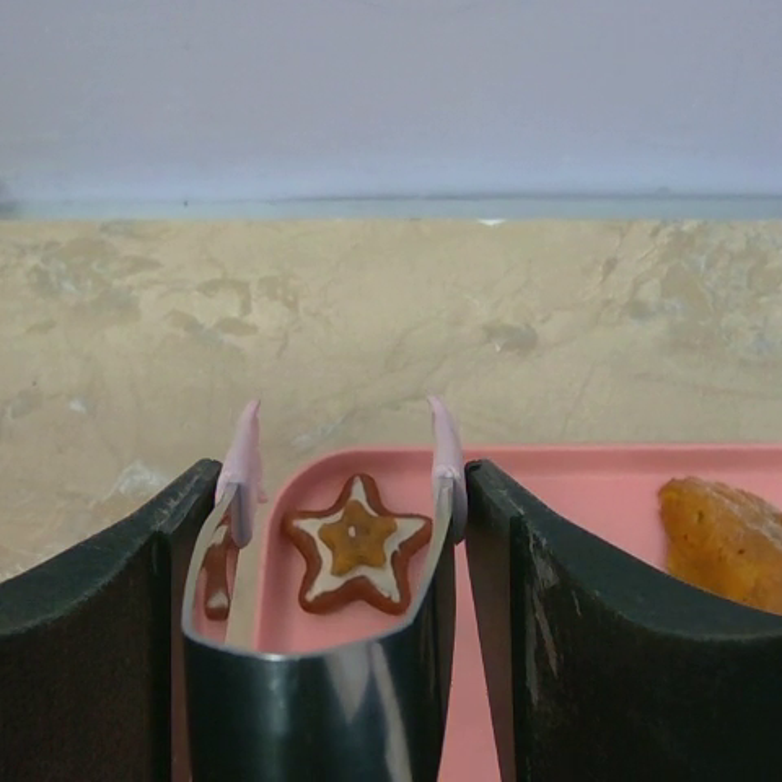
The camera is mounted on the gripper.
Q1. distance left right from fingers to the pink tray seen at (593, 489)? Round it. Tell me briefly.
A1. 9 cm right, roughly.

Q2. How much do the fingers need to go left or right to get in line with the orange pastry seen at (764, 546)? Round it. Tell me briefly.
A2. Approximately 13 cm right.

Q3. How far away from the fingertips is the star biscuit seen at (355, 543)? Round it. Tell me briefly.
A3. Roughly 9 cm.

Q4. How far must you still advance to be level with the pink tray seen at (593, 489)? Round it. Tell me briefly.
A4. 5 cm forward.

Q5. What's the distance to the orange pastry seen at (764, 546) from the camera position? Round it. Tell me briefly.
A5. I'd say 22 cm.

